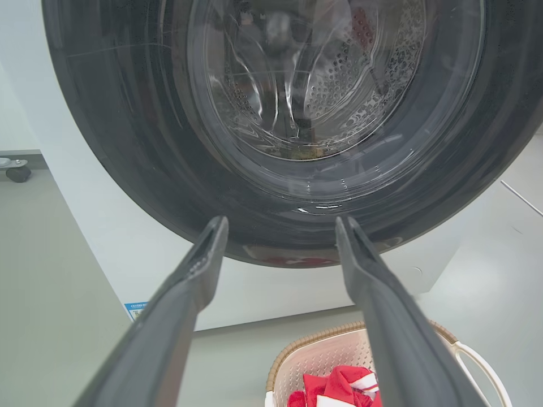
Which of these is closer to the viewer: point (451, 107) or point (375, 198)? Point (451, 107).
What's the camera's distance to point (379, 43)? In millimeters, please. 319 millimetres.
What's the distance to point (297, 68) from the camera position? In millimeters, please. 325 millimetres.
Depth estimate for point (539, 388), please. In millimeters, please. 510 millimetres.
What's the distance from my viewpoint to point (223, 79)? In millimeters, please. 300 millimetres.
is the camera less than 100 millimetres away from point (499, 30) No.
